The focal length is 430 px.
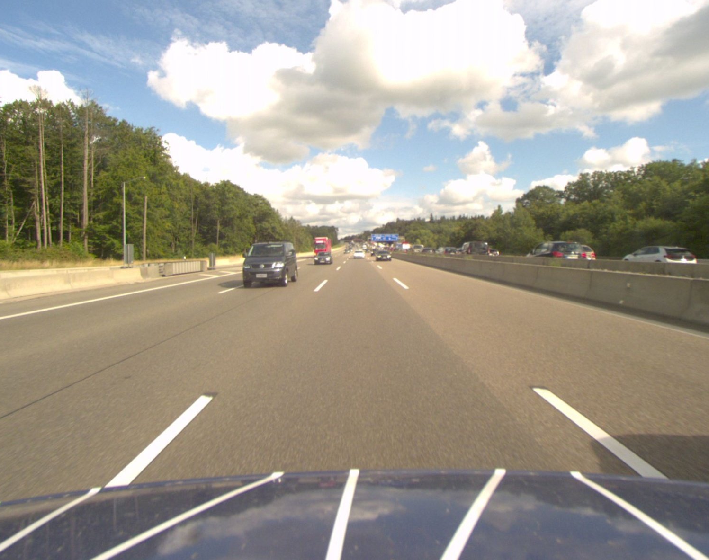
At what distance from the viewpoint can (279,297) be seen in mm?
15443

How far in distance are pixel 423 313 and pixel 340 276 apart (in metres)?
15.5

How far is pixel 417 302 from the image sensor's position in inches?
509

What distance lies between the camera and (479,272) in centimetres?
2236

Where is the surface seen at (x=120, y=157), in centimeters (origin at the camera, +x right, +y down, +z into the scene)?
(-3655, -1912, 6617)

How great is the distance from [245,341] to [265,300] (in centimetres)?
657

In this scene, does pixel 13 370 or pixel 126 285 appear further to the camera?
pixel 126 285

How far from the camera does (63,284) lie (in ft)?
62.1

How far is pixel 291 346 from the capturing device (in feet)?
25.2

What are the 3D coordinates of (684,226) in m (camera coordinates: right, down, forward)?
(36.02, -5.90, 46.80)

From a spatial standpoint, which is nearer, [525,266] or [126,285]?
[525,266]

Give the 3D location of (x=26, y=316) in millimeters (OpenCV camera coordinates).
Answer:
(-9284, 1020, 12304)

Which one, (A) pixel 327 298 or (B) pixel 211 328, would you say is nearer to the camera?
(B) pixel 211 328

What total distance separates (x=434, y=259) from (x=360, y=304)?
80.6 feet

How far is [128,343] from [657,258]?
86.5ft

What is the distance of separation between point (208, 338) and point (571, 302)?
31.5 feet

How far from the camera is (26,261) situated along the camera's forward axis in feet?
139

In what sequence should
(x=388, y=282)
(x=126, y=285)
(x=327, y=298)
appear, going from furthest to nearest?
(x=126, y=285) → (x=388, y=282) → (x=327, y=298)

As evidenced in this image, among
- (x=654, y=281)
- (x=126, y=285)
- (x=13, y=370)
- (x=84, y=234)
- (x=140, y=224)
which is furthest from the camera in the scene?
(x=84, y=234)

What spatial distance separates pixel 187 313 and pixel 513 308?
29.1ft

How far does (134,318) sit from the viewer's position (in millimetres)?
11513

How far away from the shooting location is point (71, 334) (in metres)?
9.43

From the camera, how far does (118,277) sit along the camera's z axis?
23.2 m
